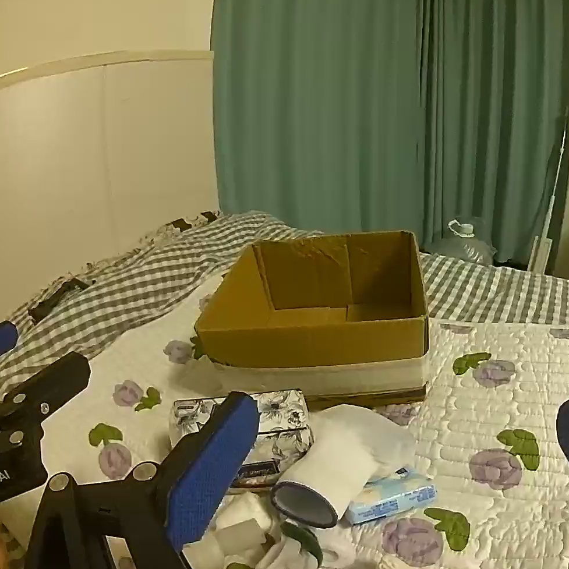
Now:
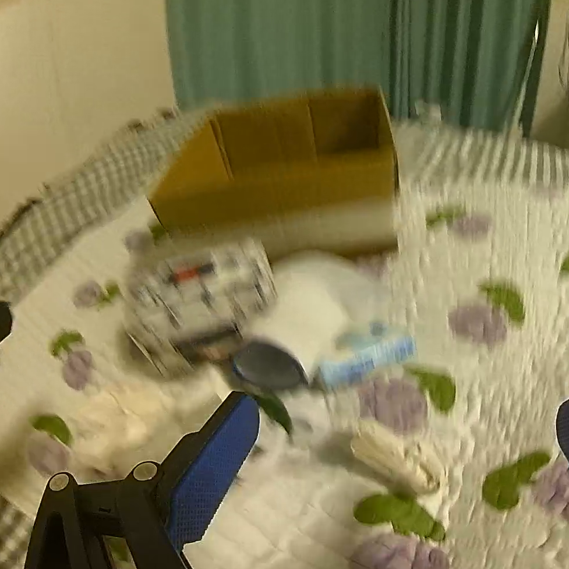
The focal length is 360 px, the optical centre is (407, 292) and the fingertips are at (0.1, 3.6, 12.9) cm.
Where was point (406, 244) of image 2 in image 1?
[433, 388]
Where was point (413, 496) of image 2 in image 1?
out of view
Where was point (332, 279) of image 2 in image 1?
[364, 430]
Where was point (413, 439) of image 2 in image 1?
out of view
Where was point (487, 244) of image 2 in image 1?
[509, 390]
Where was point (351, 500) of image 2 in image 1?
out of view
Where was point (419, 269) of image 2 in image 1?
[445, 416]
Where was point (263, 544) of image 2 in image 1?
out of view
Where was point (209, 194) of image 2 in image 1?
[251, 333]
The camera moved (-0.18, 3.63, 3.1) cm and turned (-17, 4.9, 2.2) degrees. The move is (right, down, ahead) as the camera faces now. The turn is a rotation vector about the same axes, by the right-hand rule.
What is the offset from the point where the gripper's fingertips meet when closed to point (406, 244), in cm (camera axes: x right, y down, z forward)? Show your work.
In image 1: (433, 388)
Lens distortion: too large to triangulate
Depth by eye ≈ 35.1 cm
Right of the camera = (x − centre x) × depth / focal length = (406 − 407) × 35.1 / 360 = -0.1 cm
Down from the camera = (y − centre y) × depth / focal length = (244 − 292) × 35.1 / 360 = -4.7 cm
Offset = (right, down, depth) − fingertips = (-0.1, -4.7, 35.1) − (0.1, 3.6, 12.9) = (-0.2, -8.3, 22.2) cm
Between the fingers? no
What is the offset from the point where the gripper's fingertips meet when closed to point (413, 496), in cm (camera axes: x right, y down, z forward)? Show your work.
In image 1: out of view, so can't triangulate
Depth by eye ≈ 17.3 cm
Right of the camera ≈ 0.3 cm
Down from the camera ≈ 11.1 cm
Offset = (right, down, depth) − fingertips = (0.3, 11.1, 17.3) − (0.1, 3.6, 12.9) = (0.2, 7.5, 4.4) cm
Between the fingers? no
